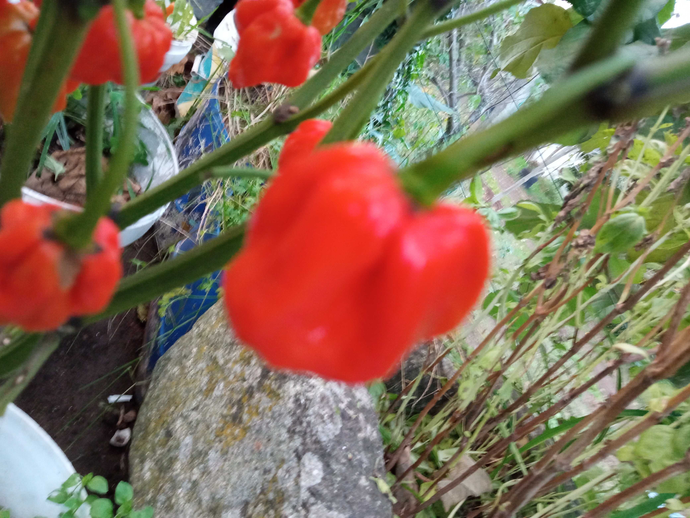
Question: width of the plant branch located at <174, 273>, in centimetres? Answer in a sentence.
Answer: A grasp on the plant branch located at <174, 273> requires a jaw opening of about 0.6 centimetres.

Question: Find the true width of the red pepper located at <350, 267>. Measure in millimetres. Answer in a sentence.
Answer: To fit around the red pepper located at <350, 267>, the fingers should spread 43 millimetres.

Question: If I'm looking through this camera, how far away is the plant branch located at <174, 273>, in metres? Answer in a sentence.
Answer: The distance between the lens and the plant branch located at <174, 273> is 0.140 metres.

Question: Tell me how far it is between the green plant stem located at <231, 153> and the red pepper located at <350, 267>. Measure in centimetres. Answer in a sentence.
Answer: The green plant stem located at <231, 153> and the red pepper located at <350, 267> sit about 6.2 centimetres from each other.

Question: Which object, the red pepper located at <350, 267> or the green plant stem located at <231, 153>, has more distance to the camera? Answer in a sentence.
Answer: For the red pepper located at <350, 267> versus the green plant stem located at <231, 153>, the deeper object is the green plant stem.

